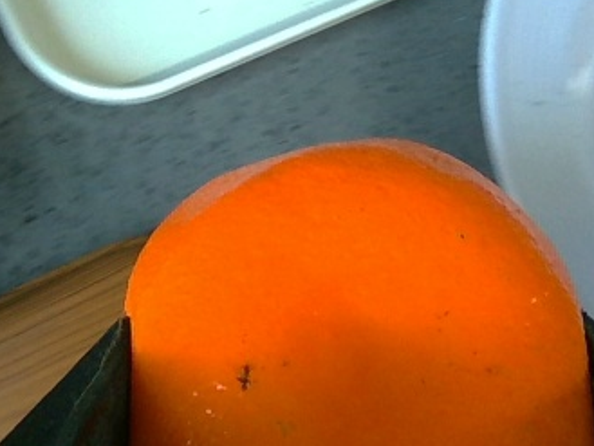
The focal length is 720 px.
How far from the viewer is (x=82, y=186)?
0.207 m

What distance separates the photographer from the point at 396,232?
0.298 ft

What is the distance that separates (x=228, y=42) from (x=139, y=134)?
0.043 m

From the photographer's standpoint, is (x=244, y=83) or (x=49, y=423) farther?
(x=244, y=83)

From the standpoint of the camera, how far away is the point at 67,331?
187mm

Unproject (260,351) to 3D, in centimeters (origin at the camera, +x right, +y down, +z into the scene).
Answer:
(-0.4, 1.5, 8.6)

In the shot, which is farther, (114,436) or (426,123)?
(426,123)

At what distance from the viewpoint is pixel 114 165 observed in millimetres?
210

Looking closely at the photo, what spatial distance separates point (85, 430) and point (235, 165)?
5.78 inches

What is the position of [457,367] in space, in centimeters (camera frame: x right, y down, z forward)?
(1.9, 1.7, 8.6)

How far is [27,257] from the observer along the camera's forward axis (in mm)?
198

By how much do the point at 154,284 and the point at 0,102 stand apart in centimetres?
14.1

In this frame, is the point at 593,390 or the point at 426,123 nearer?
the point at 593,390

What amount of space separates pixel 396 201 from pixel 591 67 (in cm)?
17.7

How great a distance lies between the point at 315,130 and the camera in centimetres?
22.7

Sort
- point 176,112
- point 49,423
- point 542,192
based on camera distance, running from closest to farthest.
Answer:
point 49,423, point 542,192, point 176,112

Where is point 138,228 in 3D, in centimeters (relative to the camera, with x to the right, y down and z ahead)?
(-4.6, 0.1, 20.7)

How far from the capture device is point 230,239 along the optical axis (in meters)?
0.092

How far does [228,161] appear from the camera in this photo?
218 mm

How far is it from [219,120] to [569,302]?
148 millimetres

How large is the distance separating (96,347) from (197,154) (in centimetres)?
13.1

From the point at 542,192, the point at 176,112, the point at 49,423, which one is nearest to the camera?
the point at 49,423

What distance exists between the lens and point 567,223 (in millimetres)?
198
